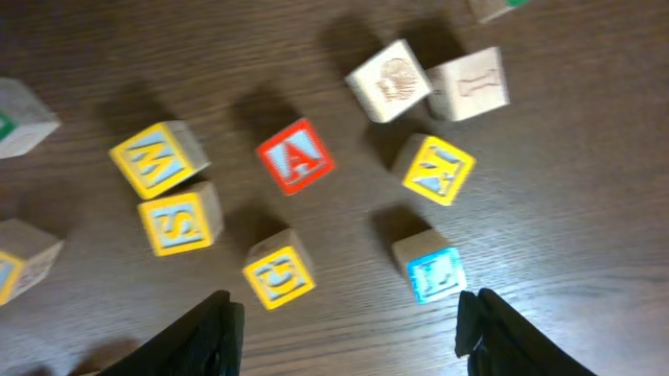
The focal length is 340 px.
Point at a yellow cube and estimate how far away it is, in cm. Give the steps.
Location: (433, 167)
Opposite edges: (402, 152), (463, 183)
Size in pixels = √((463 − 402)² + (183 − 152)²) = 68 px
Real size ≈ 3.8 cm
Depth = focal length × real size ÷ size in pixels = 340 × 3.8 ÷ 68 = 19.0 cm
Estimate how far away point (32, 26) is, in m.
0.178
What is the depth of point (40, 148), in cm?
19.1
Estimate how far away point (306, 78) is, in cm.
19.6
